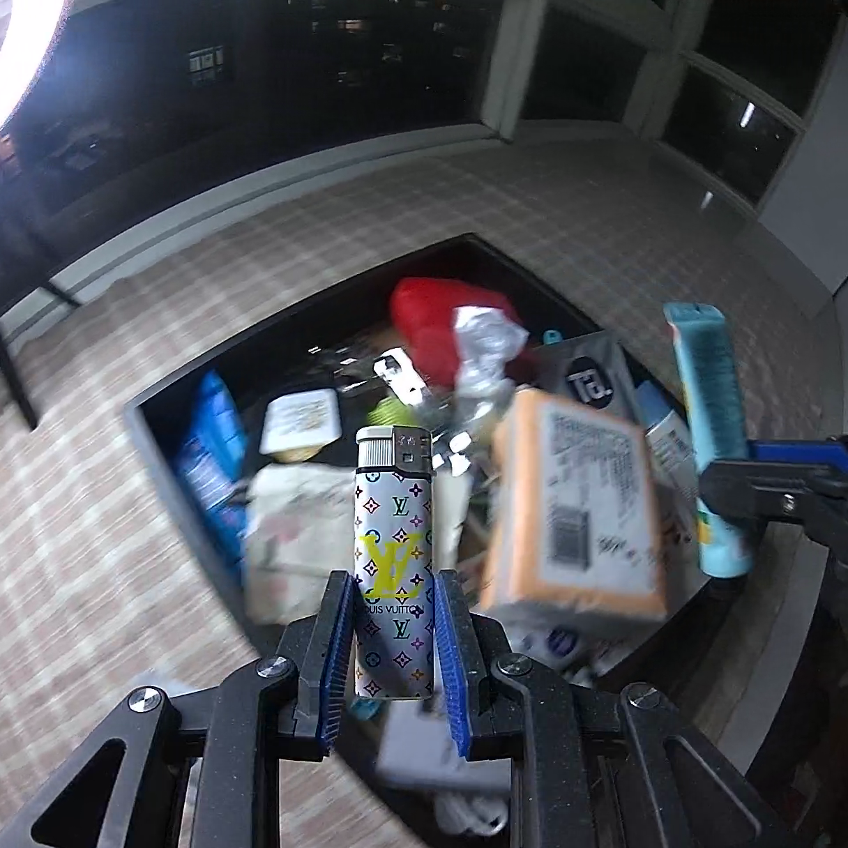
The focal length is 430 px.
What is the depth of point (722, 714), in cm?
20.6
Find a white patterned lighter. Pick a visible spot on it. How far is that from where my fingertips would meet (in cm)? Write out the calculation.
Where the fingertips would meet: at (394, 582), depth ≈ 13.1 cm
White patterned lighter: at (392, 566), depth ≈ 10.8 cm
Forward = object depth - fingertip depth = 10.8 - 13.1 = -2.3 cm
Right of the fingertips ≈ -0.1 cm
Down from the fingertips ≈ -1.0 cm
Straight-line distance = √(forward² + right² + down²) = √((-2.3)² + (-0.1)² + (-1.0)²) = 2.5 cm
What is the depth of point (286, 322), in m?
0.263
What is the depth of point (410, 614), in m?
0.106
